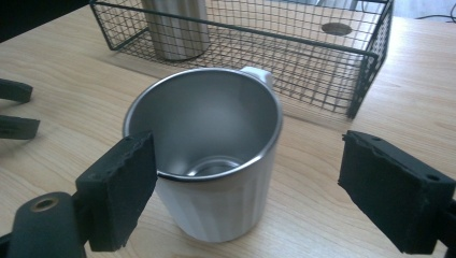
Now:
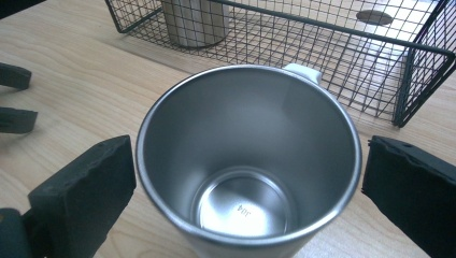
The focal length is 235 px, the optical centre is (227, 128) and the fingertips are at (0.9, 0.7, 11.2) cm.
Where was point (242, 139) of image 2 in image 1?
[211, 128]
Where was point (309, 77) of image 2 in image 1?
[258, 76]
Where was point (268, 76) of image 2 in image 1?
[225, 76]
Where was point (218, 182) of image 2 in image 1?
[198, 169]
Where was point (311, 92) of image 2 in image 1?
[256, 85]
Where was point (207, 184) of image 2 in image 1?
[188, 170]
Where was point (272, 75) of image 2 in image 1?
[228, 75]
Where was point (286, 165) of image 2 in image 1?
[249, 150]
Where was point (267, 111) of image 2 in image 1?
[228, 103]
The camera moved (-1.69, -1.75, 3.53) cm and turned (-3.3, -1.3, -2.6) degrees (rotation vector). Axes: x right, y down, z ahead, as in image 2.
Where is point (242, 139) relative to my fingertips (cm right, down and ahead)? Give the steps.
In image 1: (211, 128)
Lens distortion: small
With the camera's turn undone = (211, 128) rotated by (3.3, 1.3, 2.6) degrees = (217, 114)
Shift in x = 217 - 242 = -25 px
Pixels from centre = 217 - 227 = -10 px
Depth = (focal length × move right - pixels from centre × move ahead) / shift = (235 × (-1.69) - (-10) × 3.53) / (-25) = (-397.15 - (-35.3)) / (-25) = -361.85 / (-25) = 14.5 cm
Right of the camera = (x - centre x) × depth / focal length = (242 - 227) × 14.5 / 235 = 0.9 cm
Down from the camera = (y - centre y) × depth / focal length = (139 - 128) × 14.5 / 235 = 0.7 cm
From the fingertips = (right, down, depth) - fingertips = (0.9, 0.7, 14.5) - (0.9, 0.7, 11.2) = (0.0, 0.0, 3.3) cm
Would closing now pinch that exact spot? no
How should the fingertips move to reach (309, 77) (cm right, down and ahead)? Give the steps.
In image 1: (258, 76)
Lens distortion: small
With the camera's turn undone = (258, 76) rotated by (3.3, 1.3, 2.6) degrees = (267, 63)
Shift in x = 267 - 309 = -42 px
Pixels from centre = 267 - 227 = 40 px
Depth = (focal length × move right - pixels from centre × move ahead) / shift = (235 × (-1.69) - 40 × 3.53) / (-42) = (-397.15 - 141.2) / (-42) = -538.35 / (-42) = 12.8 cm
Right of the camera = (x - centre x) × depth / focal length = (309 - 227) × 12.8 / 235 = 4.5 cm
Down from the camera = (y - centre y) × depth / focal length = (77 - 128) × 12.8 / 235 = -2.8 cm
From the fingertips = (right, down, depth) - fingertips = (4.5, -2.8, 12.8) - (0.9, 0.7, 11.2) = (3.6, -3.5, 1.6) cm
Would closing now pinch that exact spot? no
